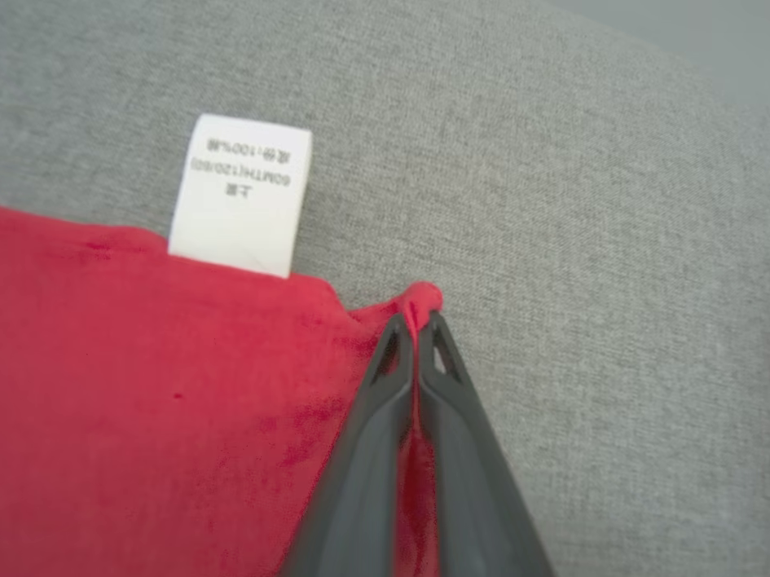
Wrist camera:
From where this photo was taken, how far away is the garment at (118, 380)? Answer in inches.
Depth: 3.3 inches.
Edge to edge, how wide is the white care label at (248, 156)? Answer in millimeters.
Best guess: 26 millimeters.
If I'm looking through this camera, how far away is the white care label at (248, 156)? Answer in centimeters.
The white care label at (248, 156) sits about 8.6 centimeters away.
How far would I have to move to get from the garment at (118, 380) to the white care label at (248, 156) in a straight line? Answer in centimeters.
About 5.5 centimeters, straight-line.
